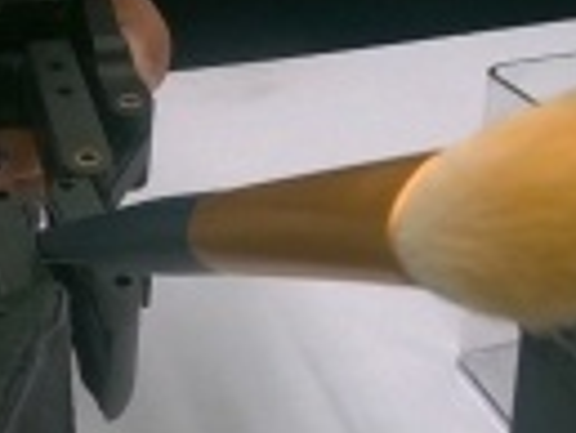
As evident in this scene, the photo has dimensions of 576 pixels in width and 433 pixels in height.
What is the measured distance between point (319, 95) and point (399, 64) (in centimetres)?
6.6

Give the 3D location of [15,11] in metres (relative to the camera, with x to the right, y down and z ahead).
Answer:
(-0.062, -0.046, 0.219)

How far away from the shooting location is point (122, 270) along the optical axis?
16.0 centimetres

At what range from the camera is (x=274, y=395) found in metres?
0.313

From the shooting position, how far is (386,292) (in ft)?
1.195

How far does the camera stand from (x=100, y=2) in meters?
0.229

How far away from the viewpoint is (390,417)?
0.998 feet

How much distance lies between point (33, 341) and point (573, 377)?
48 millimetres

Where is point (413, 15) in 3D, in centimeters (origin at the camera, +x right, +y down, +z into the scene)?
(14.1, -22.9, 115.6)

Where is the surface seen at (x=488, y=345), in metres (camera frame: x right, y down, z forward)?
(0.062, 0.041, 0.306)

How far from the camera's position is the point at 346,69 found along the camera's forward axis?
1.839 feet

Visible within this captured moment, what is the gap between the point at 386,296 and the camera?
362 millimetres

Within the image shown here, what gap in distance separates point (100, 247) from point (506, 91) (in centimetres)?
14.6

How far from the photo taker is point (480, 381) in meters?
0.314

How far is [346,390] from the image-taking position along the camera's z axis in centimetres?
31.6
